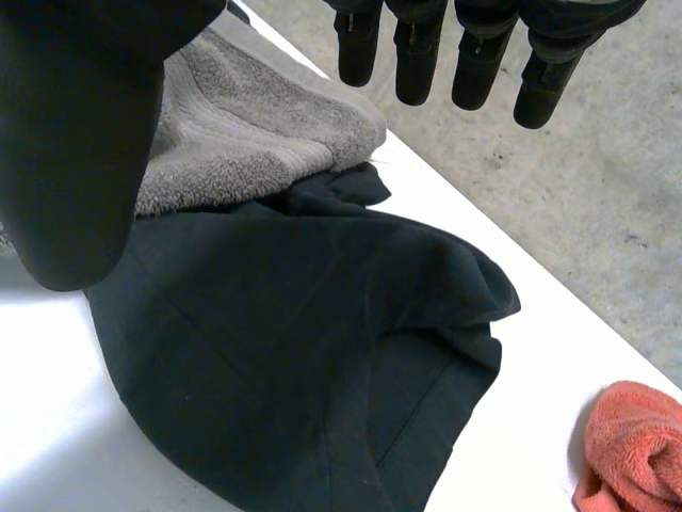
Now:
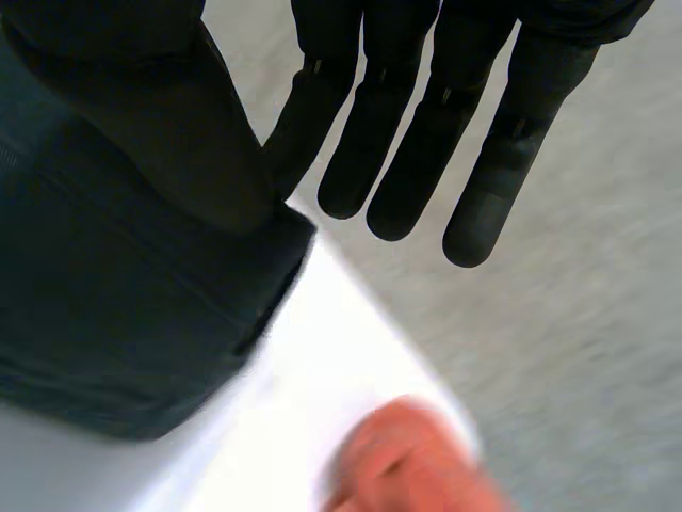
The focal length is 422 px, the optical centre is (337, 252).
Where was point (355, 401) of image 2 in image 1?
[574, 386]
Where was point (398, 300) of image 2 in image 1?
[587, 276]
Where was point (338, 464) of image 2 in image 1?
[578, 450]
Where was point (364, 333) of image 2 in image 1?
[561, 315]
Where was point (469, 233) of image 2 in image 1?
moved
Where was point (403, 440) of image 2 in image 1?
[663, 426]
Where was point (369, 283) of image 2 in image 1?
[551, 262]
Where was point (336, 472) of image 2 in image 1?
[578, 458]
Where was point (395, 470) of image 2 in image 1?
[663, 459]
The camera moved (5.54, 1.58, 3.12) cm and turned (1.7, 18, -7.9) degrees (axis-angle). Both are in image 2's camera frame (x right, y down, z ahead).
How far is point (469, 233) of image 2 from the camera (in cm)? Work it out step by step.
Same point in image 1: it moved, so can't triangulate
Depth ≈ 12.2 cm
